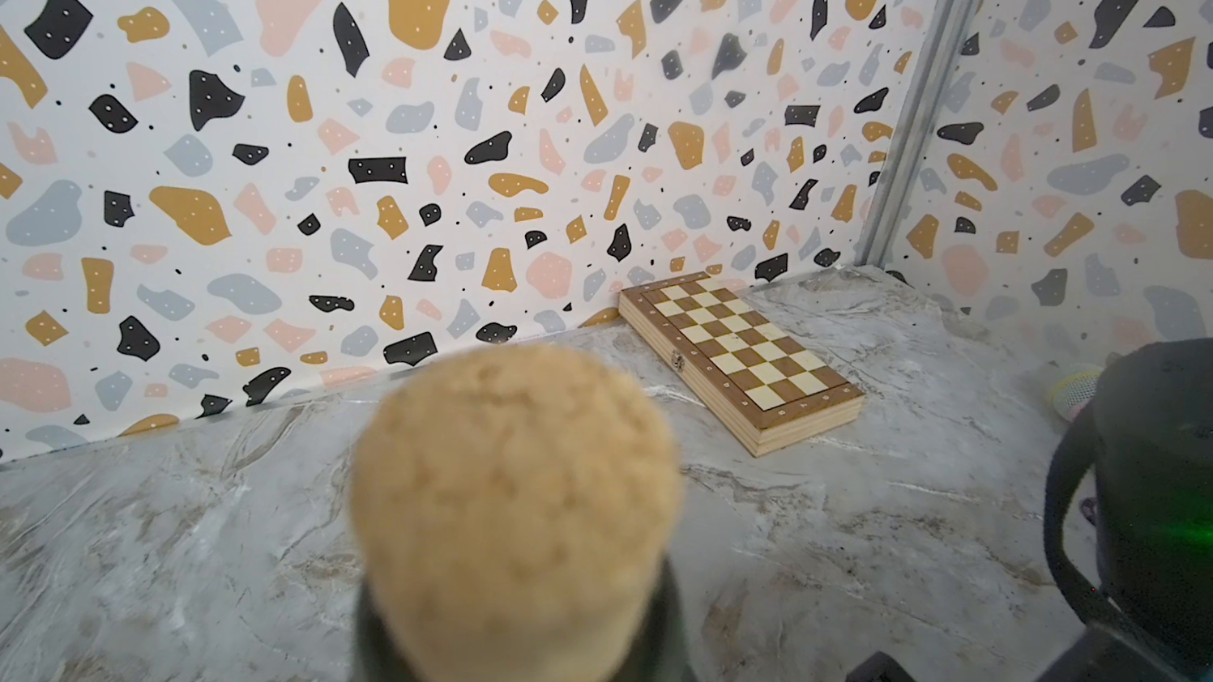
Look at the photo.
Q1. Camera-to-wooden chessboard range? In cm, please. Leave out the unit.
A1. 50.4

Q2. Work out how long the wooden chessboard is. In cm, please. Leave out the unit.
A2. 23.3

